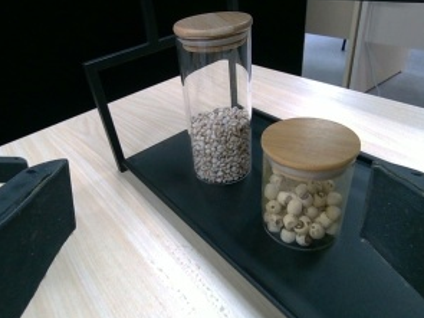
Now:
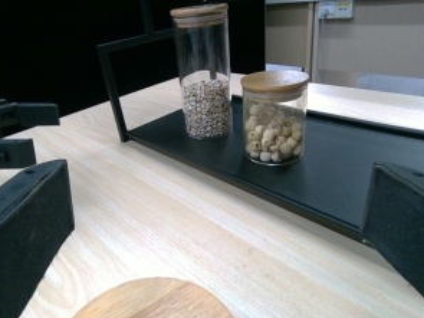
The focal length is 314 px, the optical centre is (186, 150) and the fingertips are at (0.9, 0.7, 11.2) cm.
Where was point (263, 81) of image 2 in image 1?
[294, 150]
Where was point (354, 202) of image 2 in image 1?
out of view
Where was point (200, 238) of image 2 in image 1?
out of view
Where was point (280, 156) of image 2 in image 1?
[309, 240]
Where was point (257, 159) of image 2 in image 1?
[277, 236]
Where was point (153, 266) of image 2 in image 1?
out of view
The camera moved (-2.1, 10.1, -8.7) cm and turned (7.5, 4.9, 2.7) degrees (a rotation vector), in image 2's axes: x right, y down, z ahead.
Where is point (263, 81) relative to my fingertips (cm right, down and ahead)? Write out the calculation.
Same point in image 1: (294, 150)
Lens distortion: small
With the camera's turn undone = (294, 150) rotated by (-7.5, -4.9, -2.7) degrees = (266, 186)
Disparity in y = 186 - 81 = 105 px
Pixels from centre = 186 - 150 = 36 px
Depth = (focal length · move down - pixels from centre · move ahead) / disparity = (314 · 10.1 - 36 · (-8.7)) / 105 = (3171.4 - (-313.2)) / 105 = 3484.6 / 105 = 33.2 cm
Right of the camera = (x - centre x) · depth / focal length = (263 - 186) · 33.2 / 314 = 8.1 cm
Down from the camera = (y - centre y) · depth / focal length = (81 - 150) · 33.2 / 314 = -7.3 cm
From the fingertips = (right, down, depth) - fingertips = (8.1, -7.3, 33.2) - (0.9, 0.7, 11.2) = (7.2, -8.0, 22.0) cm
Would the fingertips close on that exact spot? no
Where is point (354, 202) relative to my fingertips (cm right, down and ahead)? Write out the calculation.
Same point in image 1: out of view, so can't triangulate
Estimated depth ≈ 28.5 cm
Right of the camera ≈ 15.4 cm
Down from the camera ≈ 4.8 cm
From the fingertips = (right, down, depth) - fingertips = (15.4, 4.8, 28.5) - (0.9, 0.7, 11.2) = (14.5, 4.1, 17.3) cm
Would the fingertips close on that exact spot? no
